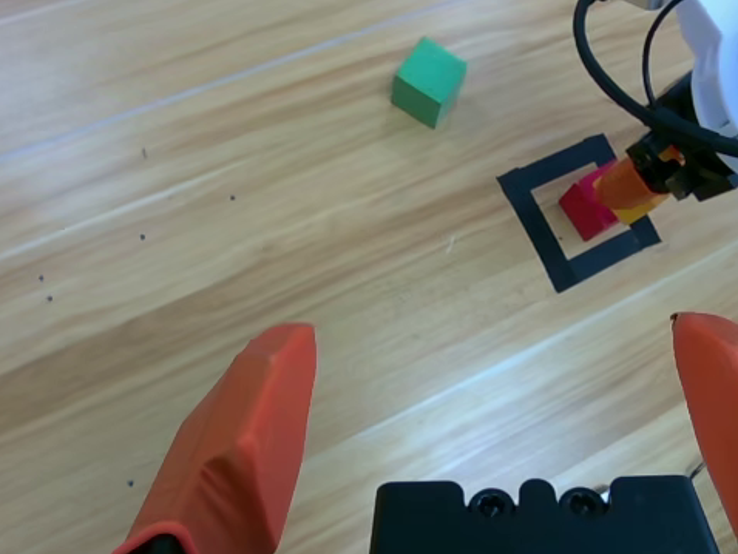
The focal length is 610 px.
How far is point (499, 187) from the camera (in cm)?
47.7
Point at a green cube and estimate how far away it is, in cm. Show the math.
Pixel: (431, 77)
Edges: (408, 113), (449, 52)
Size in the image = √((449 − 408)² + (113 − 52)²) = 73 px
Actual size ≈ 5.4 cm
Depth = focal length × actual size / size in the image = 610 × 5.4 / 73 = 45.1 cm
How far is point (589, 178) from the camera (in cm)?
44.3
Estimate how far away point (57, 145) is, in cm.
42.7
